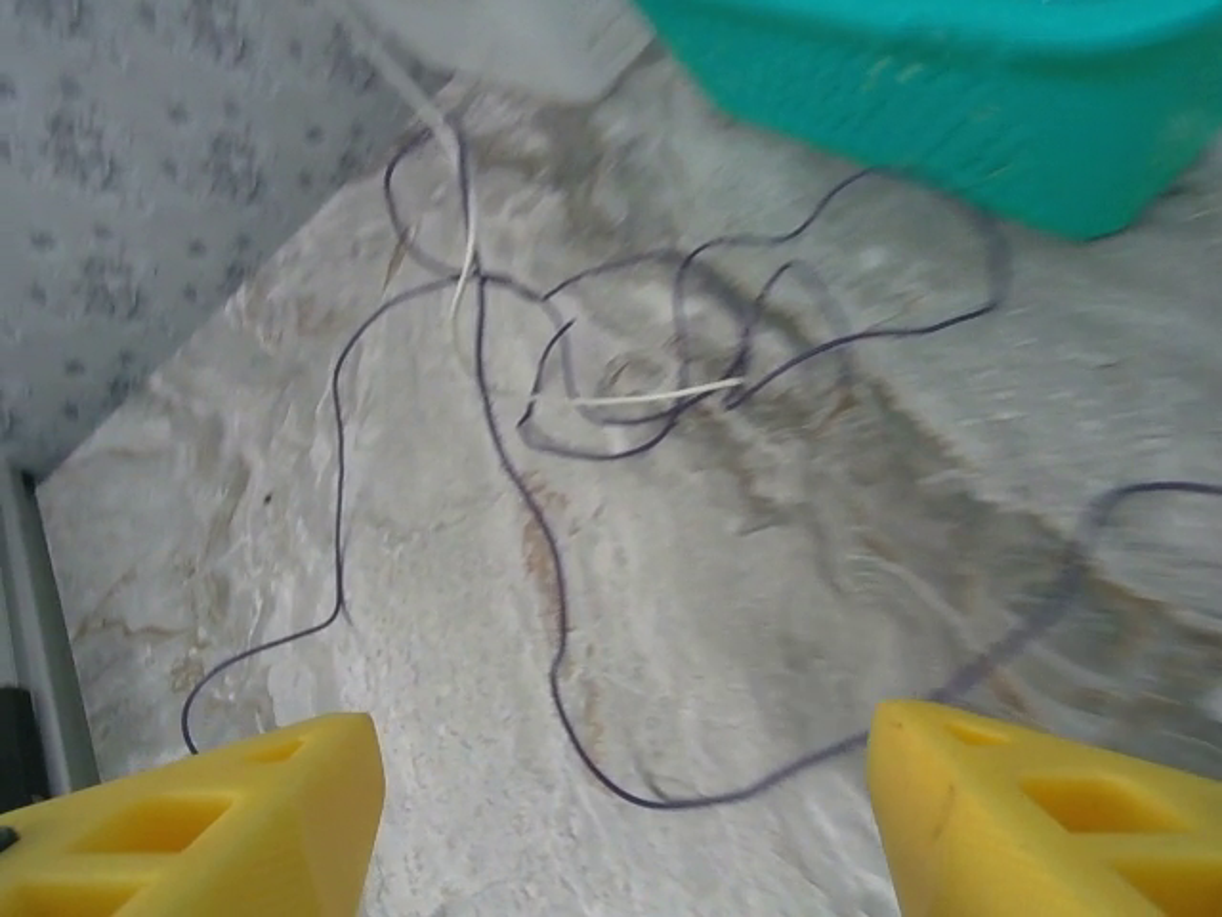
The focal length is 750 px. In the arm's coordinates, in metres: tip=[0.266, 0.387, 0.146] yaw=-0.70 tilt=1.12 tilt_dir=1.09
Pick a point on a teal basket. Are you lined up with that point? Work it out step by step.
Teal basket: pixel (1054, 113)
Going straight down, the gripper lands at: (831, 865)
Error right in the image ≈ 0.100 m
Error up in the image ≈ 0.151 m
Image right, in the arm's axes = (cos(yaw), sin(yaw)) = (cos(-0.70), sin(-0.70)) = (0.765, -0.644)
Image up, in the arm's axes = (-sin(yaw), cos(yaw)) = (0.644, 0.765)
Move = error right * image right + error up * image up = 0.100 * (0.765, -0.644) + 0.151 * (0.644, 0.765) = (0.174, 0.051) m
New position = tip + move = (0.266, 0.387) + (0.174, 0.051) = (0.440, 0.438) m
Distance to move = sqrt(0.174^2 + 0.051^2) = 0.181 m
Lined up (within 0.02 m)? 0.181 >= 0.02, so no
